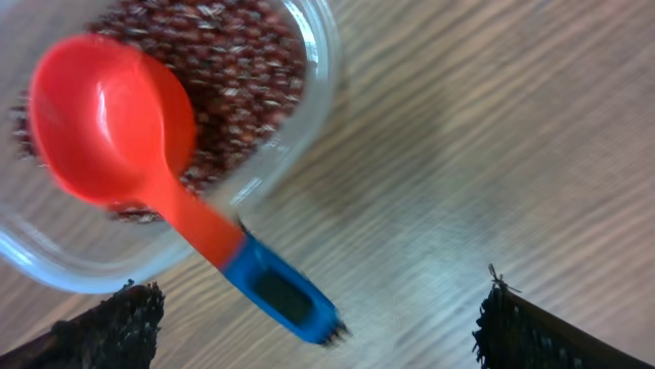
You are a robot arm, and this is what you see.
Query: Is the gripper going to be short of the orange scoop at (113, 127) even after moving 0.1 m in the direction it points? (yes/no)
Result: No.
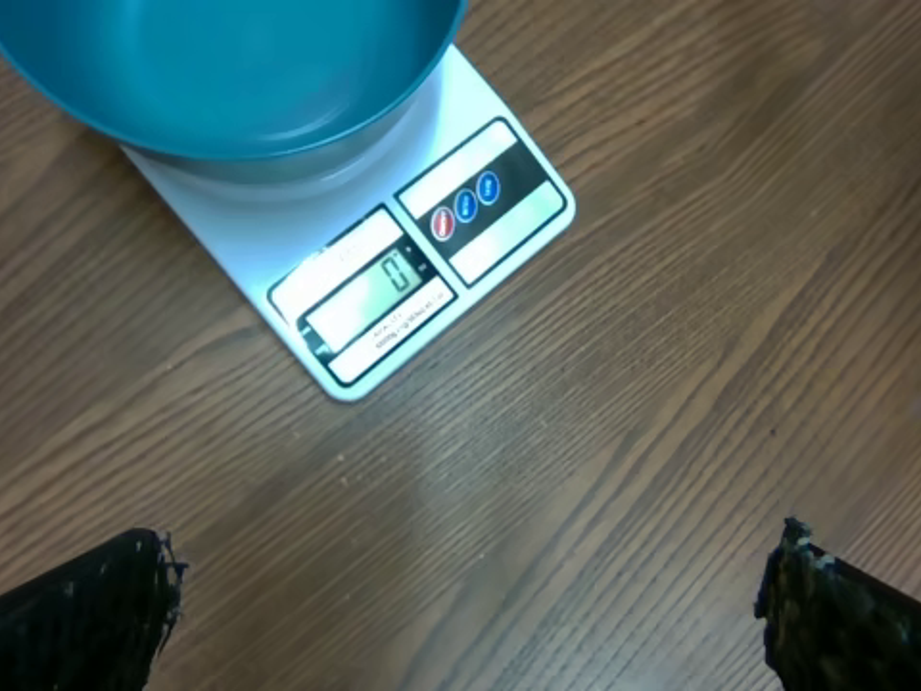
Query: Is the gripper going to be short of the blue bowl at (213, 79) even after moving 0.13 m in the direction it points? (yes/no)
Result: Yes.
